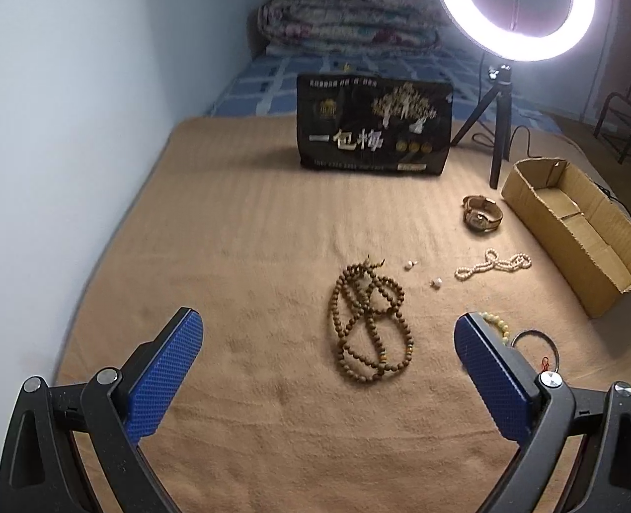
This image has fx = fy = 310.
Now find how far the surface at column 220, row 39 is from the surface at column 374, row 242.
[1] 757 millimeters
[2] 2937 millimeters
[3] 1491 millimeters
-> 1
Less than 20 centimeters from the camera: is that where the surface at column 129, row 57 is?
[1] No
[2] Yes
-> 1
